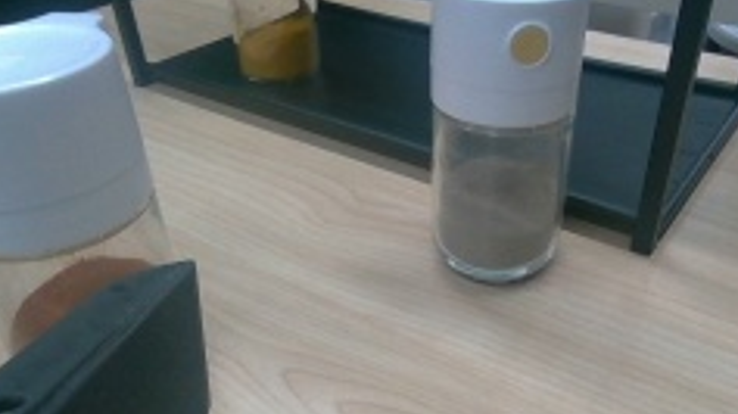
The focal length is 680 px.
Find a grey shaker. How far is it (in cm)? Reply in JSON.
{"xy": [502, 113], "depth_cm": 27.0}
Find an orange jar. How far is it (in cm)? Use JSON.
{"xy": [23, 178], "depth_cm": 18.5}
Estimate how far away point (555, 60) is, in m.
0.259
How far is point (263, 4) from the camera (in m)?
0.470
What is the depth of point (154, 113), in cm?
48.1
